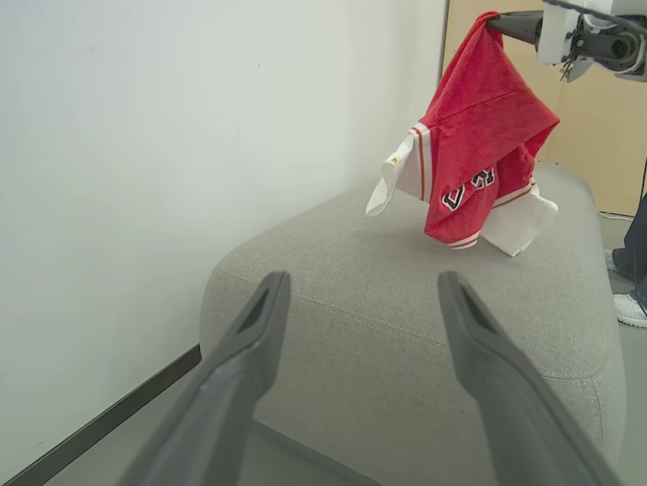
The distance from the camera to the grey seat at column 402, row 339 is 40 centimetres.
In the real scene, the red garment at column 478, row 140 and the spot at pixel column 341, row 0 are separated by 71 centimetres, point to point.
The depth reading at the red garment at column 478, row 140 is 40 centimetres.
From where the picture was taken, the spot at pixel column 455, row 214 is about 44 centimetres away.
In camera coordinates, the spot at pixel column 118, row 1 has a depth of 54 centimetres.
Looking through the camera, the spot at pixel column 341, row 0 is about 90 centimetres away.
